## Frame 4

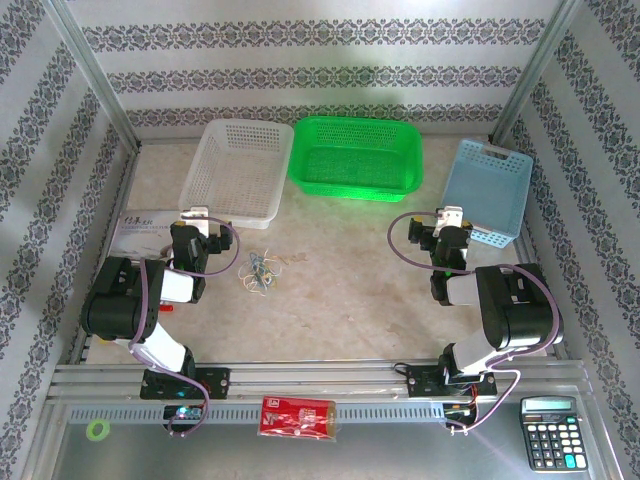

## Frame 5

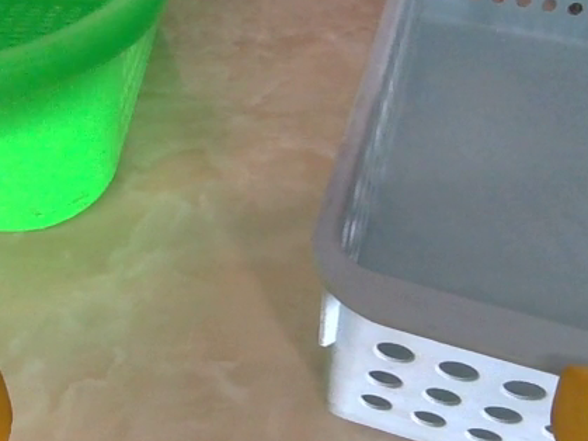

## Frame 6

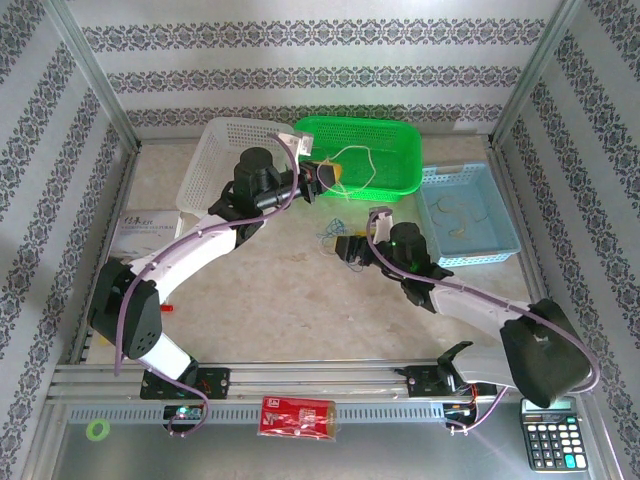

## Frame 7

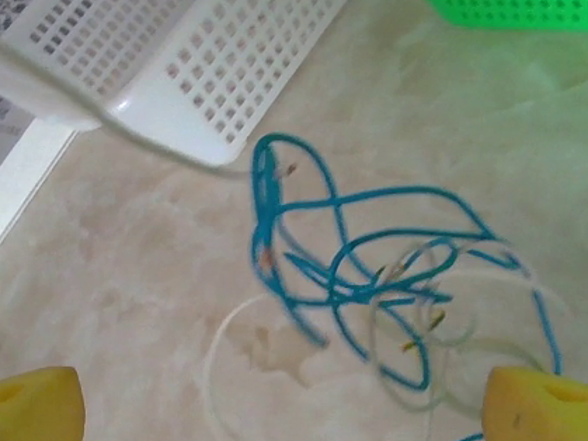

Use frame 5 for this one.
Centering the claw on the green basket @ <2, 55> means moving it 6.8 cm left and 4.3 cm up.
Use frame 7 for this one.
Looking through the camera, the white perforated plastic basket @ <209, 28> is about 29.4 cm away.
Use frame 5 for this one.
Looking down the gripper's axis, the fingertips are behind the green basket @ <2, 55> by 6.6 cm.
